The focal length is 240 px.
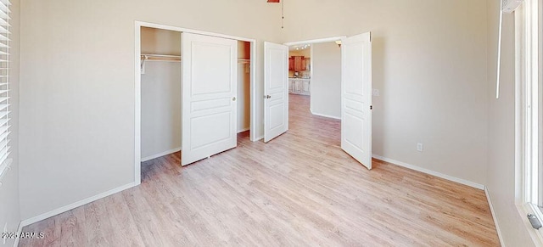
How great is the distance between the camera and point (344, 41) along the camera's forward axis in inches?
165

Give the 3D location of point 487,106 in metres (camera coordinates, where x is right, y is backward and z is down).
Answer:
(2.55, -2.88, -0.20)

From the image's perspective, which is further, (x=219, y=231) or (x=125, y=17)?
(x=125, y=17)

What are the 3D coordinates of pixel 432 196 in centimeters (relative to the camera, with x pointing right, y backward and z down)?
(186, -282, 84)

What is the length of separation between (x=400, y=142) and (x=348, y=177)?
1.12 m

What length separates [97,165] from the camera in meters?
2.75

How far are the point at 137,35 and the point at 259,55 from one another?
8.01 ft

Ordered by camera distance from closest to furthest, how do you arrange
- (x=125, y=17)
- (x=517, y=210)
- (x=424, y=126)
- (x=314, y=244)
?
1. (x=517, y=210)
2. (x=314, y=244)
3. (x=125, y=17)
4. (x=424, y=126)

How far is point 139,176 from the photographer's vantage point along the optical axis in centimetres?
314

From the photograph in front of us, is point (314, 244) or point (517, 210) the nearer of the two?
point (517, 210)

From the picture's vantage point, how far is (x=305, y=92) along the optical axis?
14.3 m

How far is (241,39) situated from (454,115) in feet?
11.6

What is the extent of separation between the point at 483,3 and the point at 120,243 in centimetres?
451

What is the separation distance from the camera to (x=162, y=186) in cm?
310

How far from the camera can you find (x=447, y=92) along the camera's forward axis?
321cm

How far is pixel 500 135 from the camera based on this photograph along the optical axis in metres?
2.13

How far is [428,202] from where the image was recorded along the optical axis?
2680mm

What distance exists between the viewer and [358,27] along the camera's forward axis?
13.5ft

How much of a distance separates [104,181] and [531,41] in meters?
3.88

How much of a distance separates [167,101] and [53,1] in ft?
6.95

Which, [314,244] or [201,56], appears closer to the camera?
[314,244]

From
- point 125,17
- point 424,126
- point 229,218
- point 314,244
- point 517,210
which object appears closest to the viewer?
point 517,210

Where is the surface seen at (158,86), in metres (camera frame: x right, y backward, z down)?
(-1.90, -4.09, -0.63)
